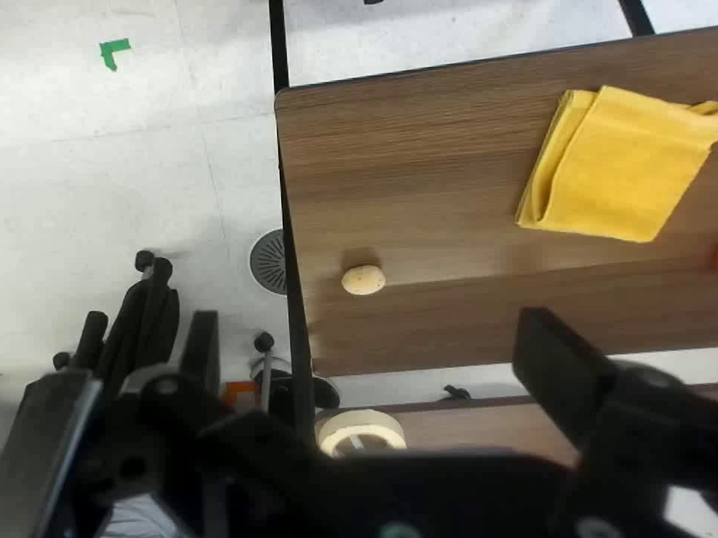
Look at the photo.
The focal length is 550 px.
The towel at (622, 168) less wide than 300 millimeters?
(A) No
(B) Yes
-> B
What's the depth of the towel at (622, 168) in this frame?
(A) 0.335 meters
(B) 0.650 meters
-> B
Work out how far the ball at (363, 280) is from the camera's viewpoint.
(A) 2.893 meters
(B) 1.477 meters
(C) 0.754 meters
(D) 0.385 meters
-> C
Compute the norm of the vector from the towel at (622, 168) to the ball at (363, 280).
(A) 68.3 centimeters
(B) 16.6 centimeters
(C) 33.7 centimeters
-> C
